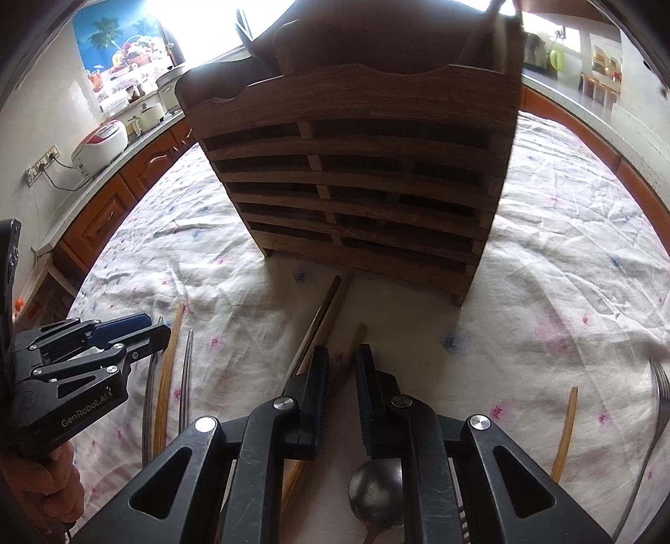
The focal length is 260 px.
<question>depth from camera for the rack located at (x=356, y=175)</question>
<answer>9.4 cm.</answer>
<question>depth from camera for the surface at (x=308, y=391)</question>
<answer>8.5 cm.</answer>
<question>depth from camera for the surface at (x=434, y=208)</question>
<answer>9.6 cm.</answer>
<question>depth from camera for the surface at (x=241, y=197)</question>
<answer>13.5 cm.</answer>
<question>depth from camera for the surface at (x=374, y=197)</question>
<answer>10.3 cm.</answer>
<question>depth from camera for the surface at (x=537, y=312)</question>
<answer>11.7 cm.</answer>
